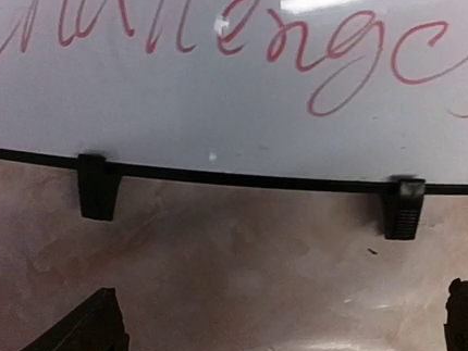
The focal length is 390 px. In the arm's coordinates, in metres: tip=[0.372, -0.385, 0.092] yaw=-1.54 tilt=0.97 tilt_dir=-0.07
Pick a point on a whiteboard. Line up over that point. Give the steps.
Whiteboard: at (359, 22)
Where the gripper would land: (259, 313)
Gap right in the image ≈ 0.033 m
Gap up in the image ≈ 0.106 m
Image right, in the arm's axes = (cos(yaw), sin(yaw)) = (cos(-1.54), sin(-1.54)) = (0.031, -1.000)
Image up, in the arm's axes = (-sin(yaw), cos(yaw)) = (1.000, 0.031)
Move = gap right × image right + gap up × image up = 0.033 × (0.031, -1.000) + 0.106 × (1.000, 0.031) = (0.107, -0.030) m
Target = tip + move = (0.372, -0.385) + (0.107, -0.030) = (0.479, -0.415) m
Distance to move = √(0.107² + (-0.030)²) = 0.111 m
Already lined up (within 0.02 m)? 0.111 ≥ 0.02, so no
